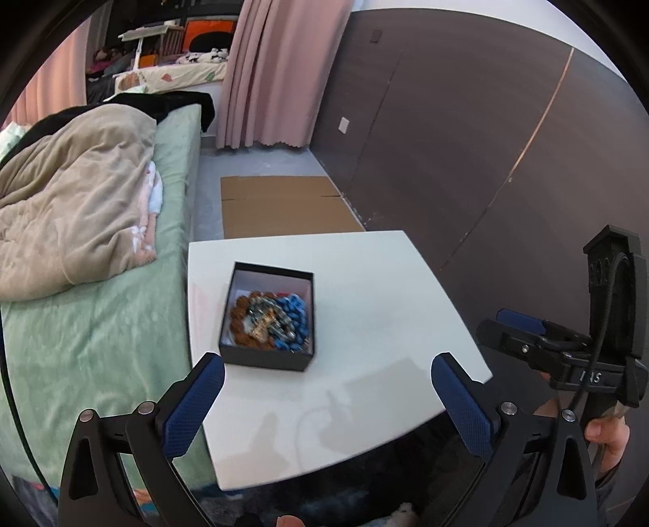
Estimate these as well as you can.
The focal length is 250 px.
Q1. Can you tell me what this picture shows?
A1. A room seen through a wide-angle lens, with black and blue gripper jaws in front of a white table holding a box of beaded items, next to a bed with a green sheet.

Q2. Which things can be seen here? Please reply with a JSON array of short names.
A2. ["white table", "black box", "beaded items", "bed with green sheet", "beige blanket", "pink curtains", "flat brown cardboard", "dark wall", "gripper jaws with blue pads", "hand"]

Q3. Would the white table near x=365, y=284 be more than 0.6 m from the camera in this shot? True or false?
A3. false

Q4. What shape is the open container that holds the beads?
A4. It is a shallow, square-looking box.

